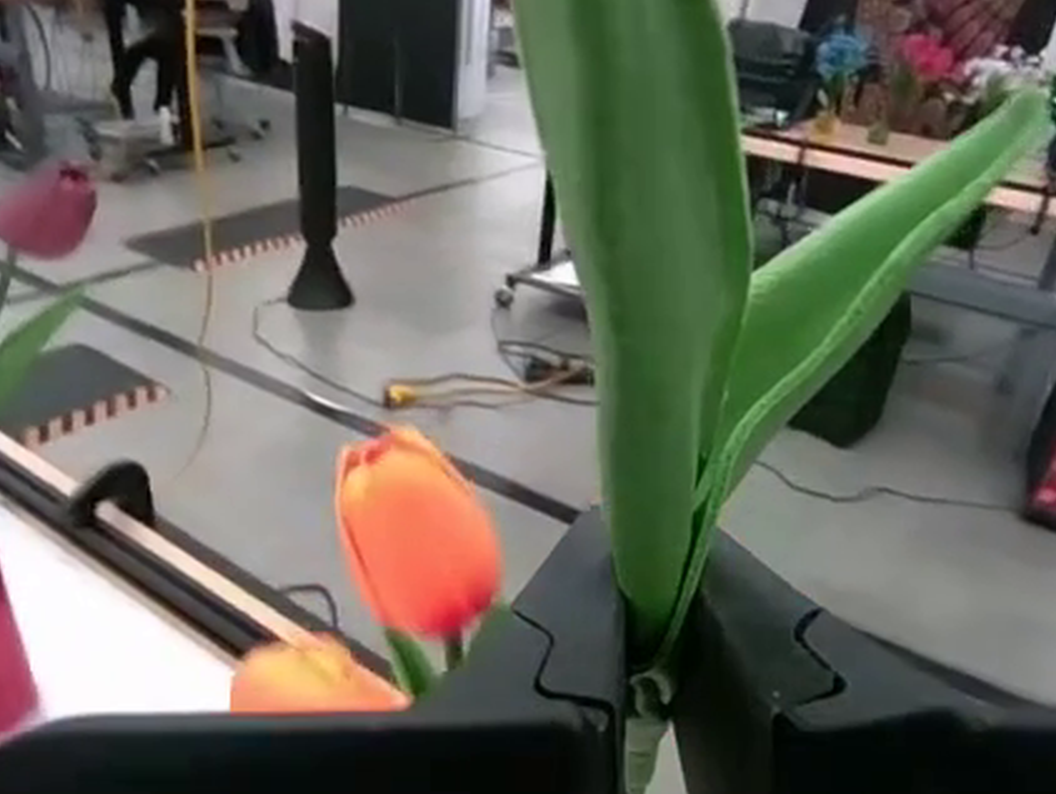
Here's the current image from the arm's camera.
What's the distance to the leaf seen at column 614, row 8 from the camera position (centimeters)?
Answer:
6.8
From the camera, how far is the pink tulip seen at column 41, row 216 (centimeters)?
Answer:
35.3
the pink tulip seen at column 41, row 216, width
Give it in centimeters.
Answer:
4.4
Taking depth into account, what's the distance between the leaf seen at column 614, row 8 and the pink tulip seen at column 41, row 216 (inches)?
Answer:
14.6
